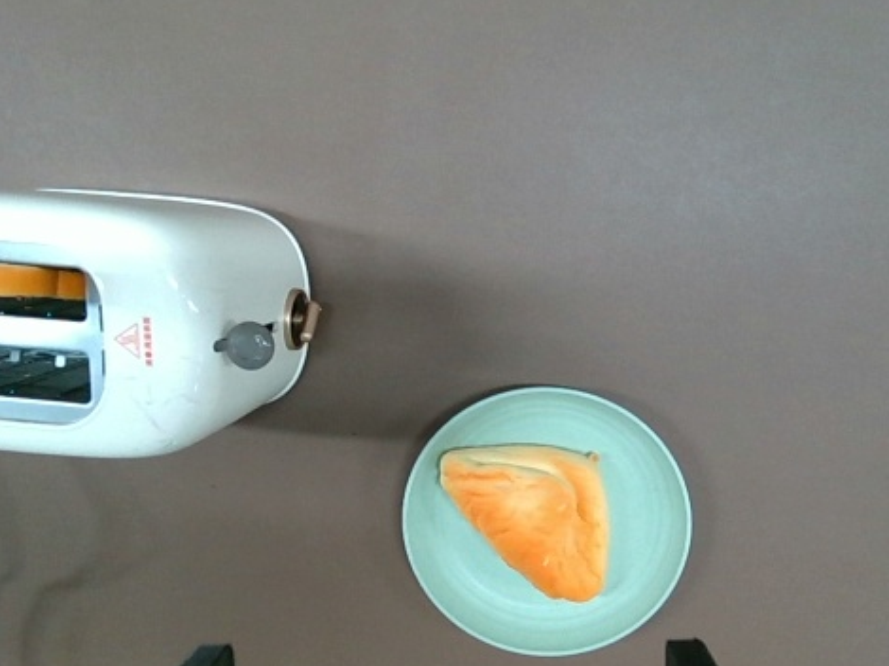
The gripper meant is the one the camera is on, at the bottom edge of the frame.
Pointing the fingers straight at the button at (248, 343) calls for a shift of 0.118 m left and 0.048 m up.
Looking through the camera, the button at (248, 343) is about 0.362 m away.
